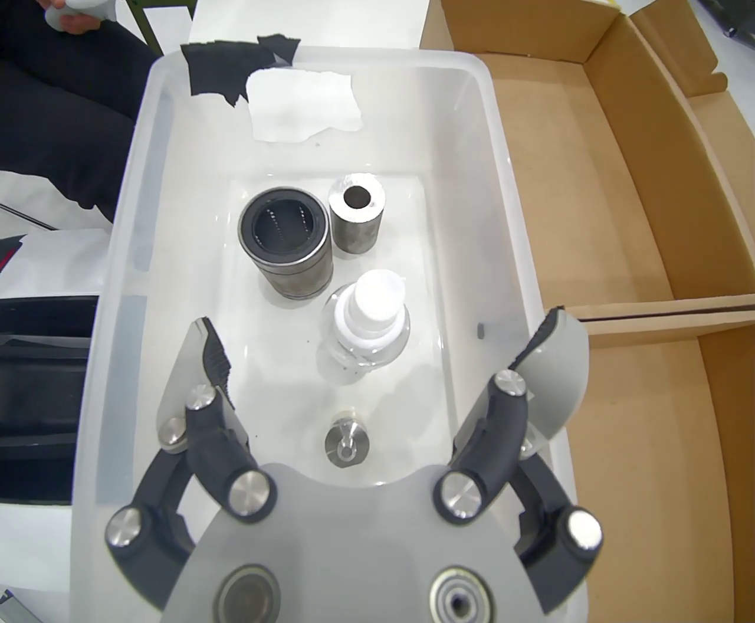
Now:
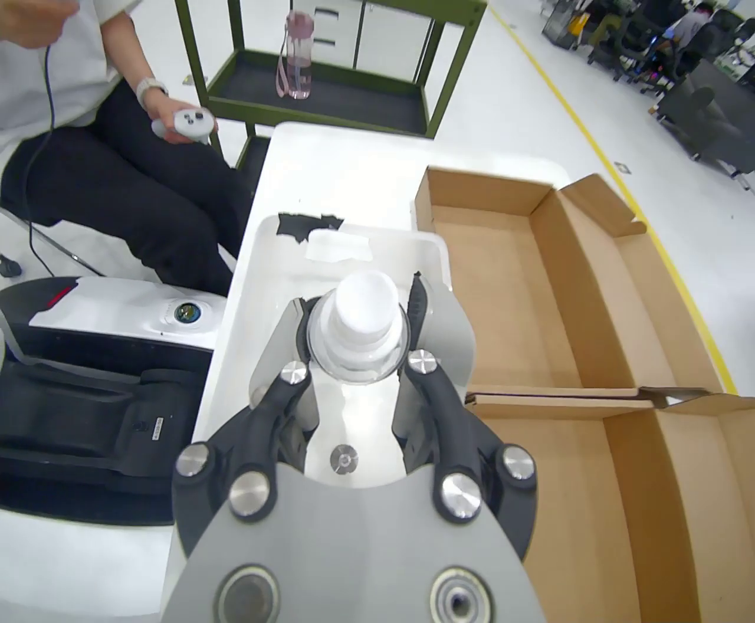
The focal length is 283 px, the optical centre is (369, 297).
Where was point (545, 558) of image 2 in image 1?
[631, 521]
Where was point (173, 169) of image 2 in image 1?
[88, 72]
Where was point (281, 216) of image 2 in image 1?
[186, 51]
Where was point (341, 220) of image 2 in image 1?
[294, 42]
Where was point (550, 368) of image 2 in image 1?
[631, 273]
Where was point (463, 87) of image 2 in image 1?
out of view
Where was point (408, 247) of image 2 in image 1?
[421, 86]
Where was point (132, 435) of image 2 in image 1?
hidden
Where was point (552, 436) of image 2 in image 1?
[638, 366]
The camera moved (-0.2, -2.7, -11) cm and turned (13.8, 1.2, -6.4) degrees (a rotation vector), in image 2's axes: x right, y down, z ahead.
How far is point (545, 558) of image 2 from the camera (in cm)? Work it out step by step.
Match in image 1: (631, 521)
Lens distortion: too large to triangulate
Depth by eye ≈ 25.4 cm
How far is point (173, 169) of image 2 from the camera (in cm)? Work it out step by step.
Match in image 1: (88, 72)
Lens distortion: too large to triangulate
Depth by eye ≈ 55.9 cm
